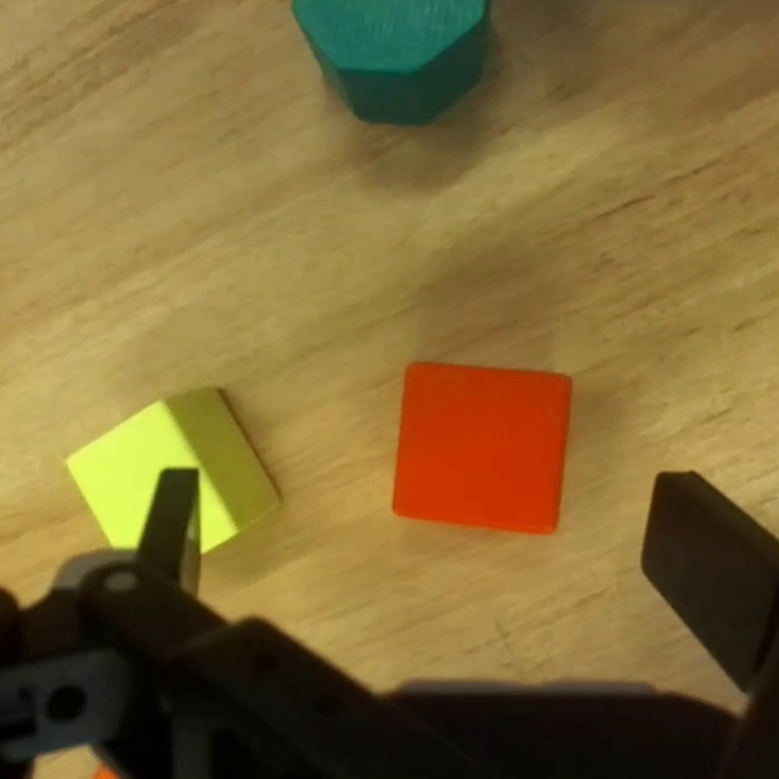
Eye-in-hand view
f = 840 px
If the image is covered over from the bottom upward, is the bright yellow cube-shaped block near 183,434 hidden before the dark green many-sided block near 396,36?
Options: no | yes

yes

In a selfie-style mirrored version of this photo, is the bright yellow cube-shaped block near 183,434 on the right side?
Options: no | yes

yes

In pixel coordinates, is x of the orange block near 484,417 minus x of the bright yellow cube-shaped block near 183,434 positive or negative?
Options: negative | positive

positive

Suppose the gripper picks items starting from the bottom of the frame and working up. Which of the dark green many-sided block near 396,36 or the bright yellow cube-shaped block near 183,434 does it pick first?
Options: the dark green many-sided block | the bright yellow cube-shaped block

the bright yellow cube-shaped block

